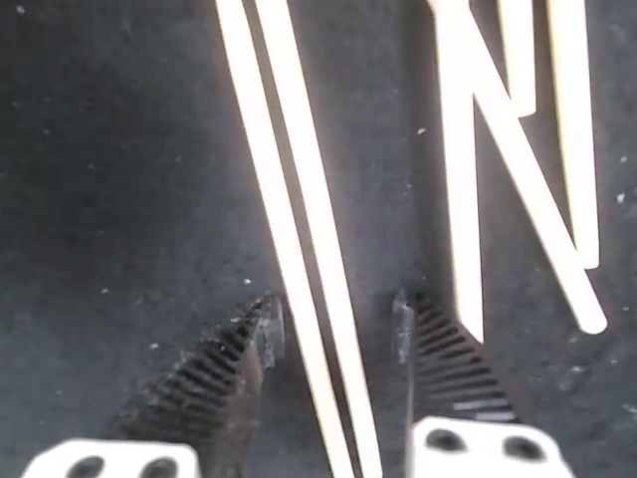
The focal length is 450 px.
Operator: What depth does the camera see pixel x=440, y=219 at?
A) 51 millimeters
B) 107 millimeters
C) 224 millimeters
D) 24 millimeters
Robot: B)
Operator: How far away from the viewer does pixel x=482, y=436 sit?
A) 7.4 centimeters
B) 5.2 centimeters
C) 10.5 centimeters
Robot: A)
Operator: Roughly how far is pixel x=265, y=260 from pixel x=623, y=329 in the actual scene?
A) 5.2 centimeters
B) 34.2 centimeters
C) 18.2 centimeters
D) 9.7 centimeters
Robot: D)
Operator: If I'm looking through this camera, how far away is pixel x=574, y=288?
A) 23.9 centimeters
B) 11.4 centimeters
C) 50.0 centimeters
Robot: B)
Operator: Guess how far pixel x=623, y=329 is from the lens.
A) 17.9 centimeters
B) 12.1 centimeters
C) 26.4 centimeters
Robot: B)
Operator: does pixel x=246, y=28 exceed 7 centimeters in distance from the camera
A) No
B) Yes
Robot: B)
